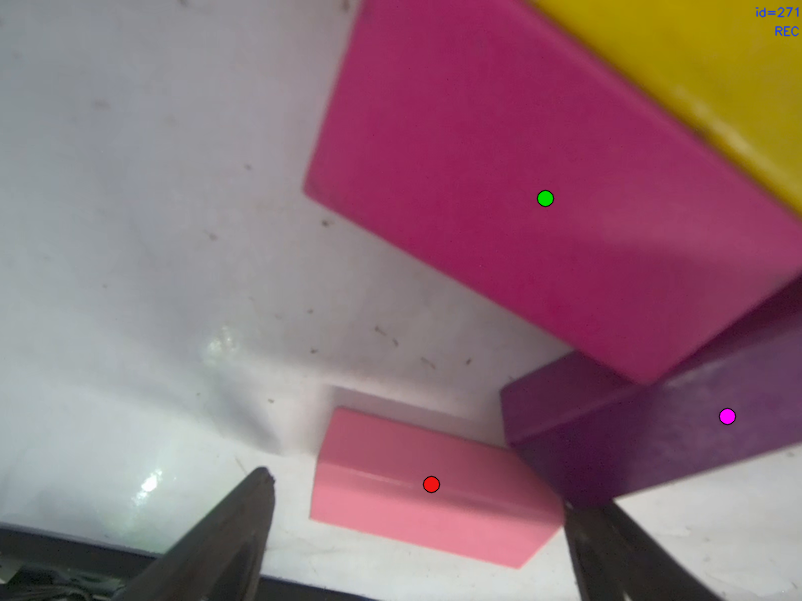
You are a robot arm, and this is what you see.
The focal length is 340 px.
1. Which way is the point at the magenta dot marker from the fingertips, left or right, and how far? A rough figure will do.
0.05 m right.
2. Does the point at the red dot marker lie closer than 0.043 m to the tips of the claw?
Yes.
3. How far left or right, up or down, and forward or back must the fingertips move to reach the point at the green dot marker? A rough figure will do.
0.01 m right; 0.08 m up; 0.02 m back.
